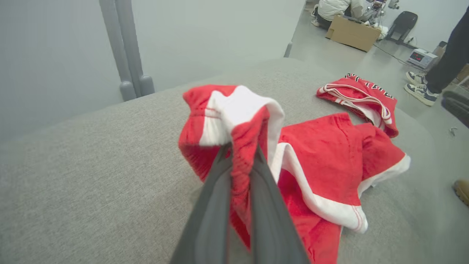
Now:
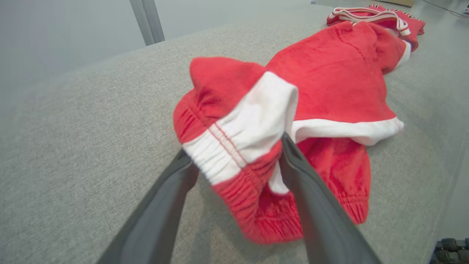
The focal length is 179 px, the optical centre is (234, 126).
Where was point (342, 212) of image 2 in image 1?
on the gripper
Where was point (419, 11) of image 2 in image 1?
[371, 56]
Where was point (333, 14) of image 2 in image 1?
[324, 90]
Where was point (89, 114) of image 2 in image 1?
[64, 245]
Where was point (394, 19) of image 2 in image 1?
[378, 105]
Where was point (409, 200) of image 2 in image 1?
out of view
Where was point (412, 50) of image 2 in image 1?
[394, 136]
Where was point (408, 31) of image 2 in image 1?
[390, 121]
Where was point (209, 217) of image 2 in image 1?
out of view
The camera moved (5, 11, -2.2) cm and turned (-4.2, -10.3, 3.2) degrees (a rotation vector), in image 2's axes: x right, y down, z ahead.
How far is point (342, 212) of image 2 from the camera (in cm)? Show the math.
Match in image 1: it moves with the camera, so can't triangulate
Estimated depth: about 6.0 cm
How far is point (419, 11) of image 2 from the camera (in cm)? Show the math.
Match in image 1: (371, 56)
Lens distortion: too large to triangulate
Estimated depth: about 175.9 cm
